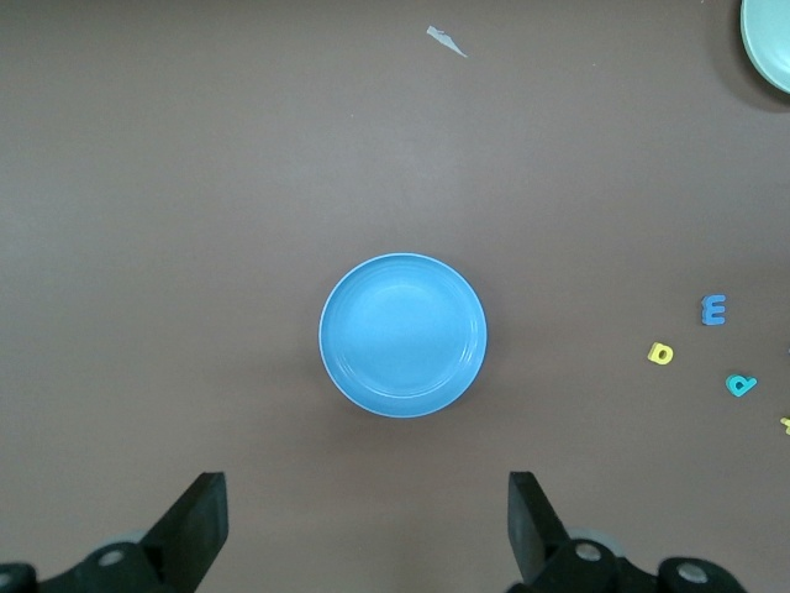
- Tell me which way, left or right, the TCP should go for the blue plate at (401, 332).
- Right.
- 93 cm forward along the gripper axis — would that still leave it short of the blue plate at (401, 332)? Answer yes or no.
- No.
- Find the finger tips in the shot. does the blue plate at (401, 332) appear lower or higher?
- Higher.
